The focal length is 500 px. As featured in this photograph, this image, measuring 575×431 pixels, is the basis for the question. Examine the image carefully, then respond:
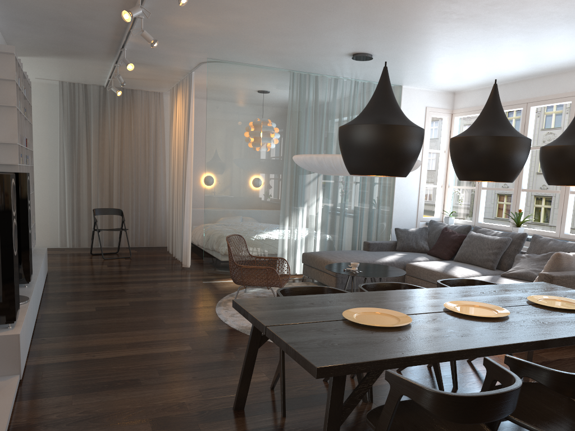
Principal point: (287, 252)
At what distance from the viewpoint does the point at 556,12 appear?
3970 mm

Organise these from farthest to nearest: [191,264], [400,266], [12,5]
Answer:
[191,264]
[400,266]
[12,5]

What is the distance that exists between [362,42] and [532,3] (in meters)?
1.71

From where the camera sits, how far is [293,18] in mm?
4400

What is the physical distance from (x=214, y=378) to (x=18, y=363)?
1.26 m

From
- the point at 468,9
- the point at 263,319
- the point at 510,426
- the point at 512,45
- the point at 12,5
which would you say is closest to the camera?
the point at 263,319

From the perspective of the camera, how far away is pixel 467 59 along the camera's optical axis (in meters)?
5.56

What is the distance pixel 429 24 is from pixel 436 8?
0.44 meters

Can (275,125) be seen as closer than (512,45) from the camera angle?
No

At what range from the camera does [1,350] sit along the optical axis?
10.3 ft

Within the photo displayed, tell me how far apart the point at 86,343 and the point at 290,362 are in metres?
1.65

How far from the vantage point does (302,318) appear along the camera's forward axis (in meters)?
2.53

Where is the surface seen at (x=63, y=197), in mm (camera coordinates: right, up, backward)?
(-3768, 936, -8362)

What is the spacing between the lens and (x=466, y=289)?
11.3 feet

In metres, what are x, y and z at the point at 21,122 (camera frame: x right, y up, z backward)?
(-2.70, 1.33, -5.04)

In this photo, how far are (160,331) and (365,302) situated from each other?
2.16m

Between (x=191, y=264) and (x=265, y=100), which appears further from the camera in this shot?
(x=191, y=264)

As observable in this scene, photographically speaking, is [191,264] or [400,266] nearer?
[400,266]

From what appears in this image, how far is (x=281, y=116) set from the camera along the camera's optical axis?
6.52m

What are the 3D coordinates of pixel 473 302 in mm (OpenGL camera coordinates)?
(1117, -297, -2989)

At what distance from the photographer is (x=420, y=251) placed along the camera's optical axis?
6.89 m

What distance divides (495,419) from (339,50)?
15.1 feet

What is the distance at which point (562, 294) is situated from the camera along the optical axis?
3.41 metres
